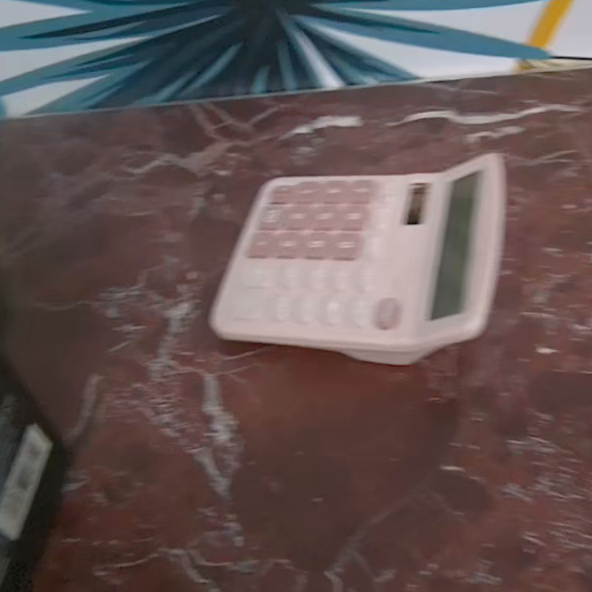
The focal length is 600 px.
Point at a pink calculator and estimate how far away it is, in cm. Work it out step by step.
Position in the image: (370, 258)
Edge pixels: (221, 284), (500, 253)
Size in the image = sqrt((500 - 221)^2 + (284 - 253)^2) = 281 px
Real size: about 14.9 cm
Distance = focal length * real size / size in the image = 600 * 14.9 / 281 = 31.8 cm
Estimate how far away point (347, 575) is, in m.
0.257
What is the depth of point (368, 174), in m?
0.395
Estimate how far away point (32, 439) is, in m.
0.256
